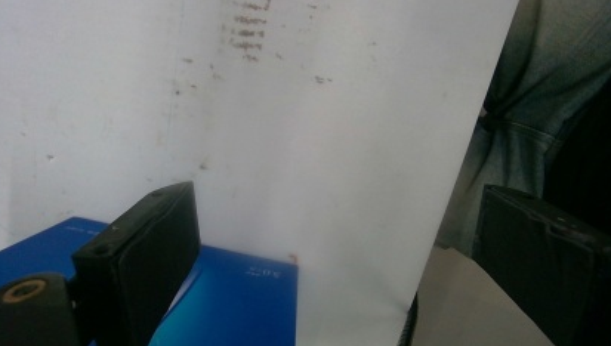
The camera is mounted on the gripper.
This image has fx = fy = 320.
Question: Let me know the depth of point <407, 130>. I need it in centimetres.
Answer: Approximately 32.0 cm.

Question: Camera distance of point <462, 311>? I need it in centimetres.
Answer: I'd say 119.0 cm.

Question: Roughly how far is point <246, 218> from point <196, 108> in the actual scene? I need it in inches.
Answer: Around 4.8 in, point to point.

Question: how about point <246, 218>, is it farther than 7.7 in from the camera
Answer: Yes

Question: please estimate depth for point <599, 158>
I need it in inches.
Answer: Its depth is about 14.5 in.

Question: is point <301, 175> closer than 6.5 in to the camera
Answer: No

